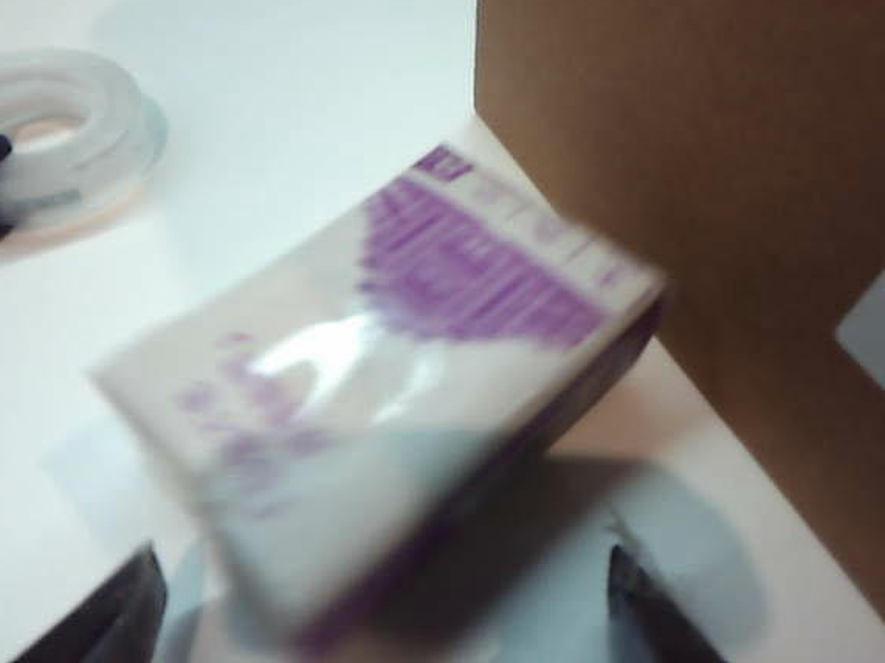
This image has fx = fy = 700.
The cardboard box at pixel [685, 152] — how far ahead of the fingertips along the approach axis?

49 mm

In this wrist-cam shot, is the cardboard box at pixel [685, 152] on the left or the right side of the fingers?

right

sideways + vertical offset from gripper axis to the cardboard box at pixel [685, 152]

47 mm right, 43 mm up

